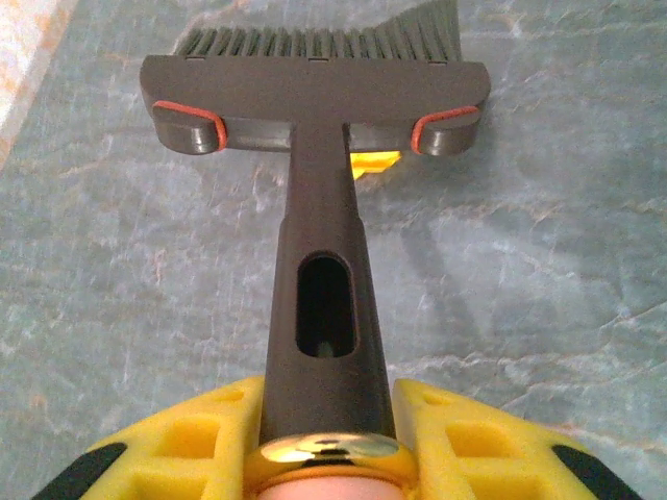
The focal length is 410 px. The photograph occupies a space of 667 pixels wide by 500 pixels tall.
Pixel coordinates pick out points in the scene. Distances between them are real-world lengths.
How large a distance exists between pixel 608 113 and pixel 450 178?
0.234 feet

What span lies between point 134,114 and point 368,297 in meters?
0.28

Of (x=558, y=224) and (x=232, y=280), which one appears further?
(x=232, y=280)

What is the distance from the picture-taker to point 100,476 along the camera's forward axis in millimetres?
55

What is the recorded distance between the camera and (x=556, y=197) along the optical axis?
0.18 m

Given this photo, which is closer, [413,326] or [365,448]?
[365,448]

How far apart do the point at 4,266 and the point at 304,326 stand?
0.37 metres

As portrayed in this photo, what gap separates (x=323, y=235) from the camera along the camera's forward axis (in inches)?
4.08

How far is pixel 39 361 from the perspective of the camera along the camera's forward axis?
0.979 ft

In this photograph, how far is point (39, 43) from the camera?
1.280 feet

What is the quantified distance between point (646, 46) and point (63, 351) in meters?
0.39

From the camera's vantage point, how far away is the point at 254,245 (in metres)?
0.24

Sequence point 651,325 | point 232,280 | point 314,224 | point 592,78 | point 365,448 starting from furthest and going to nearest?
point 232,280 → point 592,78 → point 651,325 → point 314,224 → point 365,448

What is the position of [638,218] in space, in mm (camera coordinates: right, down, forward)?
(123, -12, 165)

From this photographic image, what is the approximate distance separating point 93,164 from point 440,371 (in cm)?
29.3

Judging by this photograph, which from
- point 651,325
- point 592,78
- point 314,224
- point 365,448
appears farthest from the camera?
point 592,78

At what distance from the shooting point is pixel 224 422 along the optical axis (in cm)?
6.9

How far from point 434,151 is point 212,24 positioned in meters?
0.22

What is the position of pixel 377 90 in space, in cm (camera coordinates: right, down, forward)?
(1.5, -6.0, 15.5)

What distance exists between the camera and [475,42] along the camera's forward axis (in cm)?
20.5

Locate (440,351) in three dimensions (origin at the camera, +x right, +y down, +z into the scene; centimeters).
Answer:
(4.7, 4.8, 18.7)

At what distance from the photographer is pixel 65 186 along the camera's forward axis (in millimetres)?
322

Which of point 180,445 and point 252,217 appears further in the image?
point 252,217
